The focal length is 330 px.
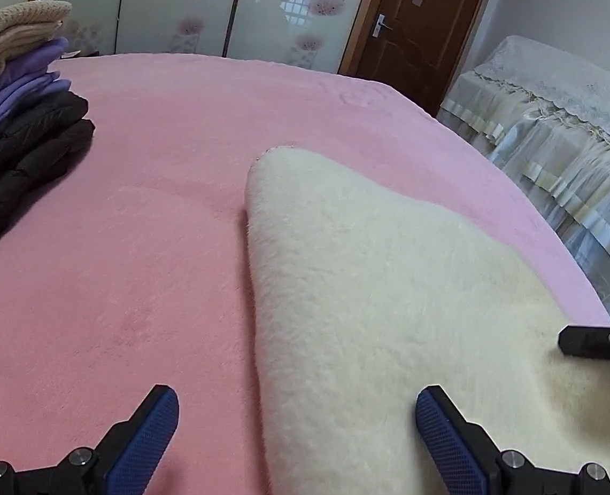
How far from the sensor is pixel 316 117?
2.036 feet

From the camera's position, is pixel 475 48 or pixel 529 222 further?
pixel 475 48

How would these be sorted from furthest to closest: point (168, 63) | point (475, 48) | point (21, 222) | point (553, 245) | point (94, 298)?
point (475, 48) → point (168, 63) → point (553, 245) → point (21, 222) → point (94, 298)

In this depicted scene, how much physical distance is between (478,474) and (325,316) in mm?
99

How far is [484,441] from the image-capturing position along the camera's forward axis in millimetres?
71

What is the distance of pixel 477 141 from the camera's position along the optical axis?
53.40 inches

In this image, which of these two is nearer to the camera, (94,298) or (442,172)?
(94,298)

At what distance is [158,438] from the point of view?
0.08m

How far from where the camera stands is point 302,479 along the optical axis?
9.8cm

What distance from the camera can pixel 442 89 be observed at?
8.534 ft

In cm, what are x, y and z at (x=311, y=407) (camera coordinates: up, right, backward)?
(-6.1, 0.3, -11.6)

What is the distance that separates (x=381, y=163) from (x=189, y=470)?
469 millimetres

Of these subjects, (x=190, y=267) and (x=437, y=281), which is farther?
(x=190, y=267)

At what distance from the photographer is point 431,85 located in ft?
8.42

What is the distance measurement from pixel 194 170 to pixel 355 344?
287 millimetres

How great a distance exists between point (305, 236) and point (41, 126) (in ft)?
1.07

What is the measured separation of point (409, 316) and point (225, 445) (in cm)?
11.1

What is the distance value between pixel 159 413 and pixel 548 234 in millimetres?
673

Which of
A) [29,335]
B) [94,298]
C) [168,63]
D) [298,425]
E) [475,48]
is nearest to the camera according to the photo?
[298,425]

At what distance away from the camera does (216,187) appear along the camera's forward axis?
0.33 meters

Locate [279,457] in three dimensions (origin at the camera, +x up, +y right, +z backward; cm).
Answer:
(-8.1, -0.9, -10.9)

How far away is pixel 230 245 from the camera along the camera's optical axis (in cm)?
25.2

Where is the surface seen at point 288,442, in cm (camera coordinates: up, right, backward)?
(-7.4, -0.6, -11.0)
